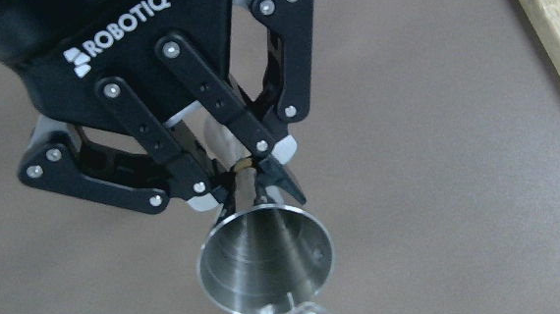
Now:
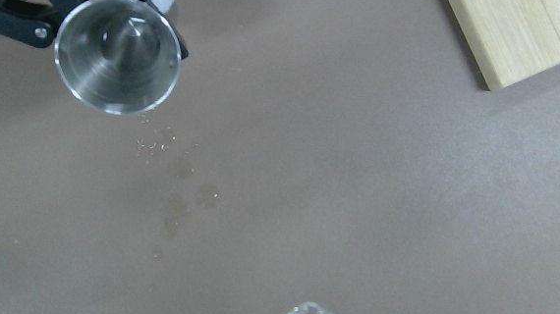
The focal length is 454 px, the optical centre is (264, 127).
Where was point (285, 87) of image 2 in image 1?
[384, 196]
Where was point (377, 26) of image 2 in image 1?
[487, 124]
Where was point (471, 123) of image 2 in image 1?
out of view
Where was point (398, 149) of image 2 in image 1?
[519, 268]
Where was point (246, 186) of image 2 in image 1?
out of view
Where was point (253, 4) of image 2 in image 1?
[345, 102]
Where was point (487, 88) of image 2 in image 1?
out of view
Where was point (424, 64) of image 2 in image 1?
[544, 166]
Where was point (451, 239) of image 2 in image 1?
out of view
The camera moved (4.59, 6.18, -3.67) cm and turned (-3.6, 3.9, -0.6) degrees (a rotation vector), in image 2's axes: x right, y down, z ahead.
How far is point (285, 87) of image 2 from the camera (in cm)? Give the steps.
In image 1: (384, 196)
Lens distortion: small
With the camera's turn undone = (384, 196) rotated by (3.6, -3.9, 0.6) degrees = (350, 167)
Shift in y = 167 - 87 = 80 px
Pixels from centre = 167 - 127 = 40 px
Depth = (focal length * move down - pixels from centre * move ahead) / shift = (454 * 6.18 - 40 * (-3.67)) / 80 = (2805.72 - (-146.8)) / 80 = 2952.52 / 80 = 36.9 cm
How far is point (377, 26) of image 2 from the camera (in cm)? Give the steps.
In image 1: (487, 124)
Lens distortion: small
With the camera's turn undone = (487, 124) rotated by (3.6, -3.9, 0.6) degrees = (450, 98)
Shift in x = 450 - 377 = 73 px
Pixels from centre = 450 - 264 = 186 px
Depth = (focal length * move right - pixels from centre * move ahead) / shift = (454 * 4.59 - 186 * (-3.67)) / 73 = (2083.86 - (-682.62)) / 73 = 2766.48 / 73 = 37.9 cm
